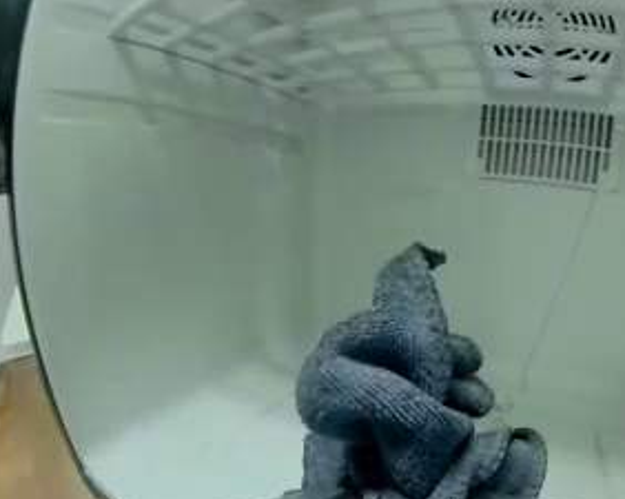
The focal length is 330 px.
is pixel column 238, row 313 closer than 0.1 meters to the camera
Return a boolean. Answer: False
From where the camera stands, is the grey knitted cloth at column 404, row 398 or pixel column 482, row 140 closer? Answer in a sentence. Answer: The closer one is the grey knitted cloth at column 404, row 398.
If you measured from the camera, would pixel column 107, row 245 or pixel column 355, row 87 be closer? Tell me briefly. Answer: Pixel column 107, row 245, it seems.
